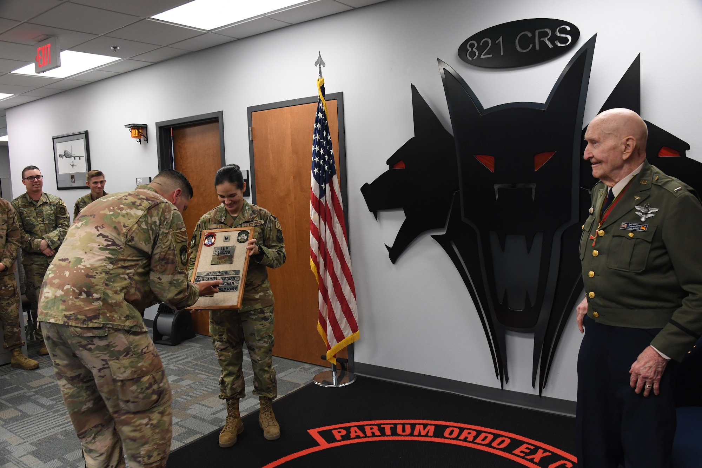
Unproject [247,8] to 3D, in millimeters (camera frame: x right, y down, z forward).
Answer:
(-787, -1718, 3652)

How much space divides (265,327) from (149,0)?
2426 mm

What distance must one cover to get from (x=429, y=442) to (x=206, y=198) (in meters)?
3.30

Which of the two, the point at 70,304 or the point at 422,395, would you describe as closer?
the point at 70,304

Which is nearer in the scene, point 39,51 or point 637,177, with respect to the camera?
point 637,177

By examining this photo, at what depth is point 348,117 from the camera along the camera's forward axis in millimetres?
3723

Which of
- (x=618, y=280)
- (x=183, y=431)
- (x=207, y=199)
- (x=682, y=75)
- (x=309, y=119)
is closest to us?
(x=618, y=280)

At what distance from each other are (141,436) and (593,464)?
1.76m

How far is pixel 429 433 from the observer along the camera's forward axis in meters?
2.82

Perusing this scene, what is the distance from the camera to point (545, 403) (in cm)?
304

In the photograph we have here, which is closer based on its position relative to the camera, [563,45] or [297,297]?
[563,45]

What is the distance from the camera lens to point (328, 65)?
12.4 ft

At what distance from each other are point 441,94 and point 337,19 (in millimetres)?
1092

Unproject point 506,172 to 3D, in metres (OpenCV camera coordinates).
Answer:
(0.99, -0.39, 3.04)

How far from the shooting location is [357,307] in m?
3.75

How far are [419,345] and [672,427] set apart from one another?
198cm

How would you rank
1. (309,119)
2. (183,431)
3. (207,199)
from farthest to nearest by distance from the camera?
(207,199) → (309,119) → (183,431)

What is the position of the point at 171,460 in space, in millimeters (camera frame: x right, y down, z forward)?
(-1001, 1261, 2676)

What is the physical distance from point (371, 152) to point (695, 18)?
206 centimetres

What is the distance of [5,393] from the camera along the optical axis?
12.4 ft

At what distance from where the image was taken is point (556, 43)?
9.28ft

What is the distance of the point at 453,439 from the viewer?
274 centimetres

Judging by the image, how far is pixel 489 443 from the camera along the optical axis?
268 cm
